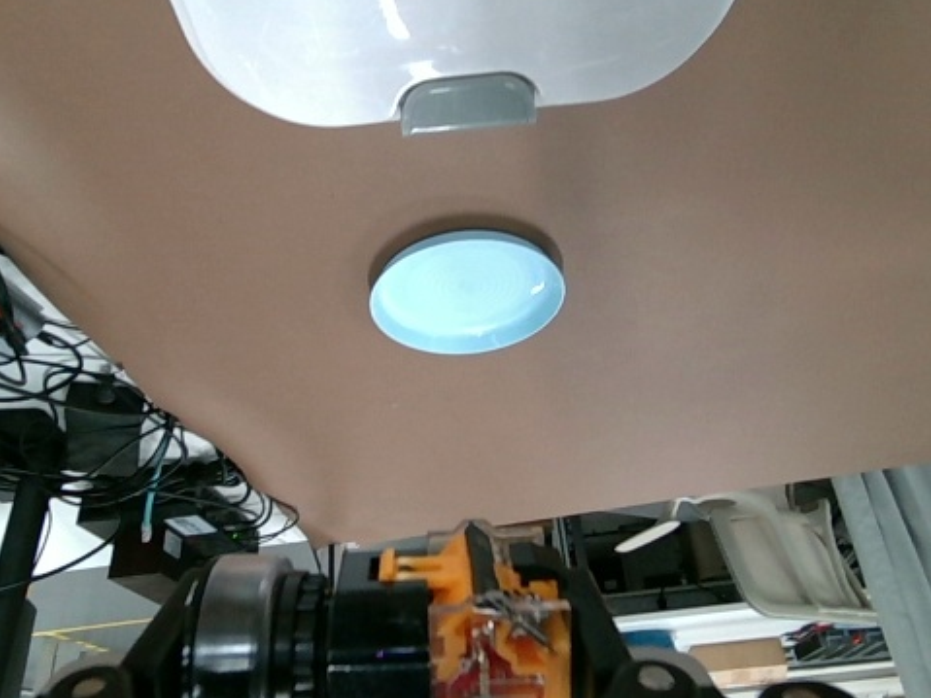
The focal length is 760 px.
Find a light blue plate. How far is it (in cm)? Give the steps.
Position in the image: (465, 292)
Edges: (372, 291), (564, 291)
Span in the image = 564 − 372 = 192 px
Actual span ≈ 18.4 cm
Depth = focal length × actual span ÷ span in the image = 760 × 18.4 ÷ 192 = 72.8 cm
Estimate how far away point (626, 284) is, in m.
0.747
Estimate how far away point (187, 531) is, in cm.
114.5
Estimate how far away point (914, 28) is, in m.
0.517
